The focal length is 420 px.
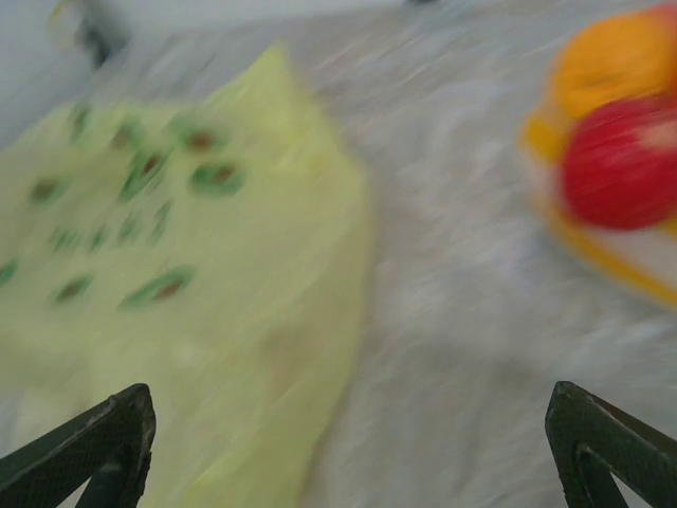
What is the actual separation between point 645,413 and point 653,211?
0.309 ft

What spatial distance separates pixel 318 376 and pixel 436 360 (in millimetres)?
64

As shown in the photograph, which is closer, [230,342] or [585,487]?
[585,487]

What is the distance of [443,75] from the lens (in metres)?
0.373

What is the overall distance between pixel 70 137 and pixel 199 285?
262 mm

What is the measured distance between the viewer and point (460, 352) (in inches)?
8.35

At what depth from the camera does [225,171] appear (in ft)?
1.182

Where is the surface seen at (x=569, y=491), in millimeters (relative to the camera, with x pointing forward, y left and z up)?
(85, -47, -49)

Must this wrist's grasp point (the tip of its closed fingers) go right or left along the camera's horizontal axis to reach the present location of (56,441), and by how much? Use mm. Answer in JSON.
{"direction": "left", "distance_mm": 49}

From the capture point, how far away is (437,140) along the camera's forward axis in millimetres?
320

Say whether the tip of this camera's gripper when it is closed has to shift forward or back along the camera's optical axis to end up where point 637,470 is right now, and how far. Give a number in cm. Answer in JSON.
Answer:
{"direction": "back", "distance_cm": 2.9}

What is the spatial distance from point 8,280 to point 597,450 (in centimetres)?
45.4

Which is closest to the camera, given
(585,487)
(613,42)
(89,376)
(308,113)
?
(585,487)

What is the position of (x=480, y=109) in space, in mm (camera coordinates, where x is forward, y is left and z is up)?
(328, -110, 115)

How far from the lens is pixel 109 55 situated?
29.25 inches

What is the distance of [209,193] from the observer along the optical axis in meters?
0.352

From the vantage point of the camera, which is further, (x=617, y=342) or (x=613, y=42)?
(x=613, y=42)

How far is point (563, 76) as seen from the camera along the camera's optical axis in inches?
9.88

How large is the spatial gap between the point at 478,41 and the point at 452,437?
14.20 inches

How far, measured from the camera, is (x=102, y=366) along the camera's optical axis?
0.273 meters

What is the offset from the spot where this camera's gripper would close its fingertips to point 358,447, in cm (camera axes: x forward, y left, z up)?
(10.3, -0.5, -5.8)

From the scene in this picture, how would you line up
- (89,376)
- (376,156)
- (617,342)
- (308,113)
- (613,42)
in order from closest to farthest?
(617,342) < (613,42) < (89,376) < (376,156) < (308,113)

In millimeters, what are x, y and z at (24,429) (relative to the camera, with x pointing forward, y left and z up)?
(259, 201, -110)

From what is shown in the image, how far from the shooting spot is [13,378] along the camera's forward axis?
29.0cm

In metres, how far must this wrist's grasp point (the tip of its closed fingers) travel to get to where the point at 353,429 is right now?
0.120

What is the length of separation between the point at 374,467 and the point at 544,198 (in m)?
0.176

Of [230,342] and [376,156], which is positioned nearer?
[230,342]
